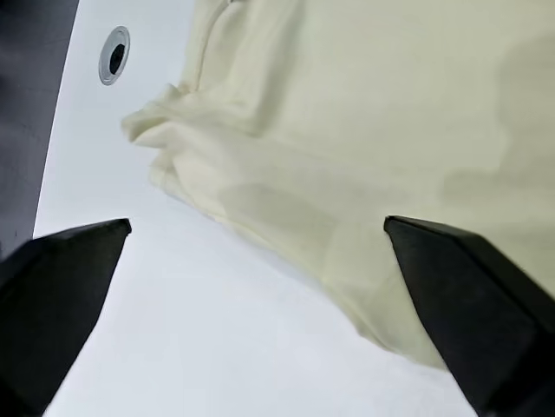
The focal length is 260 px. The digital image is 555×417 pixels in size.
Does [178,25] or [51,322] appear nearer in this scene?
[51,322]

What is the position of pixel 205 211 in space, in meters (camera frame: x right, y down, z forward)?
(-0.056, -0.007, 0.203)

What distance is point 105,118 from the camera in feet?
1.027

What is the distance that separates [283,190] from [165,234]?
5.12 inches

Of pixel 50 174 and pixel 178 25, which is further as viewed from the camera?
pixel 50 174

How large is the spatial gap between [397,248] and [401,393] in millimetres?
78

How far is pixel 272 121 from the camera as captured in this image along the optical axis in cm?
17.5

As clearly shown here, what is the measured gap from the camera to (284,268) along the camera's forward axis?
16.1 centimetres

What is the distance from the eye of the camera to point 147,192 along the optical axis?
25.6 cm

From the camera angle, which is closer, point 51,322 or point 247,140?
point 51,322

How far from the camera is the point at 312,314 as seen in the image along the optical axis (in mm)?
150

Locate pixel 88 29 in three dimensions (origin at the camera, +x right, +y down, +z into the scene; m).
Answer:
(-0.258, -0.261, 0.354)

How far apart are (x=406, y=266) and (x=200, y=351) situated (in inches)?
6.83

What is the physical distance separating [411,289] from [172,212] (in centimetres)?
20.3

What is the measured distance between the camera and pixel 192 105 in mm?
221

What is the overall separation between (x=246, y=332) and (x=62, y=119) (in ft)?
1.340

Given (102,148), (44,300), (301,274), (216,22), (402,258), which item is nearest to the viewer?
(44,300)

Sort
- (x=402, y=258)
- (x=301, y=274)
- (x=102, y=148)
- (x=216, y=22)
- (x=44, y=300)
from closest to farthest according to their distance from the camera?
(x=44, y=300), (x=402, y=258), (x=301, y=274), (x=216, y=22), (x=102, y=148)

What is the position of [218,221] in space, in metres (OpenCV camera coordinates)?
(-0.044, 0.000, 0.196)

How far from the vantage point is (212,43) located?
0.704 ft

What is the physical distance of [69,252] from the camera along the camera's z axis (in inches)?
2.71

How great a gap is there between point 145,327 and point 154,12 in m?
0.321

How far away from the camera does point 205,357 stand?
196 millimetres
